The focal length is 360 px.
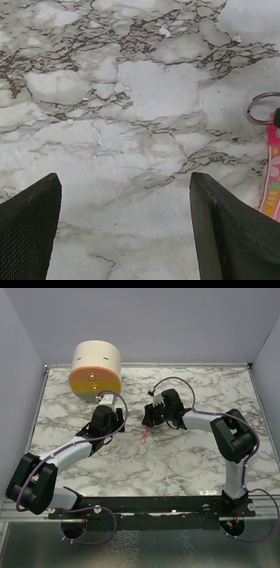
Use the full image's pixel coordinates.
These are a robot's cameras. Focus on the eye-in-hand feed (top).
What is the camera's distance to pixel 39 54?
23.4 cm

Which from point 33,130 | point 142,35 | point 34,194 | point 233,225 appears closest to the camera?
point 233,225

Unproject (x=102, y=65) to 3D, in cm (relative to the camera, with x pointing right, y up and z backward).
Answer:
(-2.5, 5.0, -24.2)

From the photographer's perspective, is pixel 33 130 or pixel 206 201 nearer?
pixel 206 201

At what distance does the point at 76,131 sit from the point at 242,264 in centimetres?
17.1

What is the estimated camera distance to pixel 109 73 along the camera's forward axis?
24.2 centimetres

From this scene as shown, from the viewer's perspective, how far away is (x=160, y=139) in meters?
0.244

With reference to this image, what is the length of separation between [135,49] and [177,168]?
8.6cm

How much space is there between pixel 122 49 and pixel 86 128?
60mm

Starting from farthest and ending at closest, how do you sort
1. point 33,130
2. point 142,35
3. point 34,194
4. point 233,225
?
point 142,35 → point 33,130 → point 34,194 → point 233,225

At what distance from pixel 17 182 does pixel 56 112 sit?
4.9cm

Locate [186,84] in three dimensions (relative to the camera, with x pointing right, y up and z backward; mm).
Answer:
(32, 39, -252)

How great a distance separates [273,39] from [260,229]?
0.723 feet

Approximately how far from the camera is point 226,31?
0.866ft

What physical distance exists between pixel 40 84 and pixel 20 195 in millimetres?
130

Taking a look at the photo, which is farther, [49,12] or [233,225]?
[49,12]

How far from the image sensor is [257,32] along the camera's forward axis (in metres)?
0.269

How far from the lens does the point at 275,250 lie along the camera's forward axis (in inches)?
2.81

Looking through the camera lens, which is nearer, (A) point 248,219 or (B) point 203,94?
(A) point 248,219

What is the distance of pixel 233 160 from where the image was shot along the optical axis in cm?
25.2

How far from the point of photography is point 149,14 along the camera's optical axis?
0.831 ft

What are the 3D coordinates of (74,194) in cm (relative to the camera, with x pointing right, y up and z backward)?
(-4.1, -3.4, -22.8)

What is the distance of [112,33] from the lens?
0.246m
